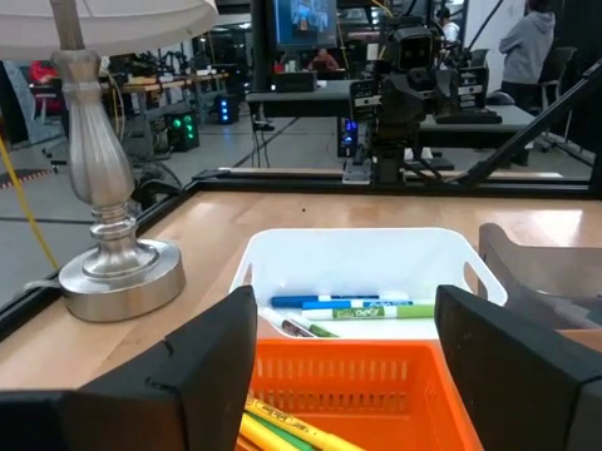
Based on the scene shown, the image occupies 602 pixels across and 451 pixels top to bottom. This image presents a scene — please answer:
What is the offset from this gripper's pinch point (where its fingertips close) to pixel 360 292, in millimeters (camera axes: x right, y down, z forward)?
(49, 48, 300)

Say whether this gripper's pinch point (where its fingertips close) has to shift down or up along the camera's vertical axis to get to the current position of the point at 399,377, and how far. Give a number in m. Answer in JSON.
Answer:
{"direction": "down", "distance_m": 0.083}

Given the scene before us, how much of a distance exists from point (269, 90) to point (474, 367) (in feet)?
3.780

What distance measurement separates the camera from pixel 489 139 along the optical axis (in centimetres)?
99.8

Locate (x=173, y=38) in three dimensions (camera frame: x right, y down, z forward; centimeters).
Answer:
(-12.2, -18.0, 39.1)

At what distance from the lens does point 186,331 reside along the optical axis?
0.257 ft

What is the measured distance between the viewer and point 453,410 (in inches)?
8.39

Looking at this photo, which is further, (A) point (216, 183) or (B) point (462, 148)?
(B) point (462, 148)

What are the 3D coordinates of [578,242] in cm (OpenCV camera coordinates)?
(36.9, 2.3, 53.0)

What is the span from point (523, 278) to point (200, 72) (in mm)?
6164

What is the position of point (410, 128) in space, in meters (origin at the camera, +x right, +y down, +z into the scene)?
(0.188, -0.166, 0.694)

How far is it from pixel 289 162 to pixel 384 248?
3.116 metres

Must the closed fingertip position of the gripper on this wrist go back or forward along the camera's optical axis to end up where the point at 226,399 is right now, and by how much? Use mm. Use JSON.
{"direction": "back", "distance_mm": 30}

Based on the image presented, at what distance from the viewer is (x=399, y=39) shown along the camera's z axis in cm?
54.5

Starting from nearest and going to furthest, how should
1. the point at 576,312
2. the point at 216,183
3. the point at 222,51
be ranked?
the point at 576,312, the point at 216,183, the point at 222,51

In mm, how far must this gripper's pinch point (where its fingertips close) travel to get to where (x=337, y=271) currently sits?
296

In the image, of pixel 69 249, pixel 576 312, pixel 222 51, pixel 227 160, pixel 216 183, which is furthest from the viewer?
pixel 222 51

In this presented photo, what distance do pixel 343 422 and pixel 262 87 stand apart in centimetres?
103.0

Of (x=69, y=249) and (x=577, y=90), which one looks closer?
(x=577, y=90)

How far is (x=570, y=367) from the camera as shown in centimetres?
6.2

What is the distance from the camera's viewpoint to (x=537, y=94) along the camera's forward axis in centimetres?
325.9

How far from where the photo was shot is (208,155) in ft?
15.381

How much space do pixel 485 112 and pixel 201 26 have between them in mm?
847

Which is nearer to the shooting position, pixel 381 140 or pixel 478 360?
pixel 478 360

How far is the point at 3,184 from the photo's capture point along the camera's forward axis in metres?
4.069

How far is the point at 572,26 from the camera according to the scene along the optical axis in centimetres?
318.9

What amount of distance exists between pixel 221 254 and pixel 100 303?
17.1 cm
